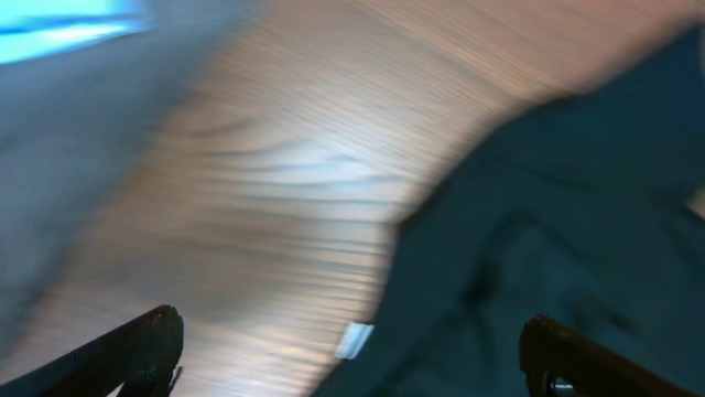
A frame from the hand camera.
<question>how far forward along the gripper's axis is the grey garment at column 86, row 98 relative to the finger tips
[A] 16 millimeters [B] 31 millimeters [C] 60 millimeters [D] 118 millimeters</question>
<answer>D</answer>
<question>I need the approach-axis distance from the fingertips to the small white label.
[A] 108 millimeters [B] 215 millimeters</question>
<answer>A</answer>
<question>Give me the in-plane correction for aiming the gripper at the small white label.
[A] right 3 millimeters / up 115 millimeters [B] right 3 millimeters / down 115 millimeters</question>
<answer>B</answer>
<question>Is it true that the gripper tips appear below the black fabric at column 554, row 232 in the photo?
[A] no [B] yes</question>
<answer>B</answer>
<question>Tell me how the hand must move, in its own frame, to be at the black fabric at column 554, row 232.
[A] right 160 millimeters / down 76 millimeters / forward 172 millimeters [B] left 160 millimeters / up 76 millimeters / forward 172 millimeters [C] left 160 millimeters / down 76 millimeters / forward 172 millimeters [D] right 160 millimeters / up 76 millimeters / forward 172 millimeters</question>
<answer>A</answer>
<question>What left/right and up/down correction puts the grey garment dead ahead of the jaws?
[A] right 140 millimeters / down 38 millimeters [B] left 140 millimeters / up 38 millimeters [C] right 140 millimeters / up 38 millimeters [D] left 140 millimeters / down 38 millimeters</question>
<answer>B</answer>
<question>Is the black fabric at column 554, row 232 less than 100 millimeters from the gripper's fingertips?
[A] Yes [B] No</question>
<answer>B</answer>
